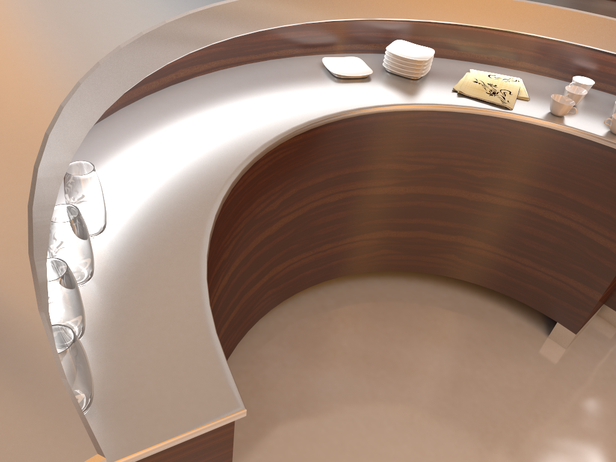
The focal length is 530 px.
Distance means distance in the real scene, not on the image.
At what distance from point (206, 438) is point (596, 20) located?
1.67m

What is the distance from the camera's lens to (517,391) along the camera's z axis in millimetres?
1865

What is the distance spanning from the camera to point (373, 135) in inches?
66.4

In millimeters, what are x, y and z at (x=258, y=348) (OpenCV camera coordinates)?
(-172, 412, 1877)

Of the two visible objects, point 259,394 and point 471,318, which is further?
point 471,318

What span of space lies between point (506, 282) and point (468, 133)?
2.17 ft

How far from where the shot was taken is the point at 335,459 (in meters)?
1.59

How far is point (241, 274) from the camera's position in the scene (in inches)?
61.5

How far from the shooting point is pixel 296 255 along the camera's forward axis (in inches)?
72.0

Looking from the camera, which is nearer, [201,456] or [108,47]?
[201,456]

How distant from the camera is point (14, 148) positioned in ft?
2.37

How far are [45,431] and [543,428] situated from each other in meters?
1.73

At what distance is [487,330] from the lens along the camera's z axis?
2.07 meters

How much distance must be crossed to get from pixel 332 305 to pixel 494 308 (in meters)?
0.67

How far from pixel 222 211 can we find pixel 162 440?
2.04 feet

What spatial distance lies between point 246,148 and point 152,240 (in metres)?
0.40

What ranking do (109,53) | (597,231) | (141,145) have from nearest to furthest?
(109,53) < (141,145) < (597,231)

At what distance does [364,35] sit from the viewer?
189cm

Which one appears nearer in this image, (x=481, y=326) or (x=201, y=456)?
(x=201, y=456)

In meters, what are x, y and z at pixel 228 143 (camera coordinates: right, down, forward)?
(-0.20, -0.22, 1.34)

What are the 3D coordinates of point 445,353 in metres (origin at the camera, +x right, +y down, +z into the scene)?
(0.50, 0.45, 1.96)

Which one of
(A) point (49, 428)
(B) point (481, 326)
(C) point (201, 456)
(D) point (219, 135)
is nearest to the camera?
(A) point (49, 428)

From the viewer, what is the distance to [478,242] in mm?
2020
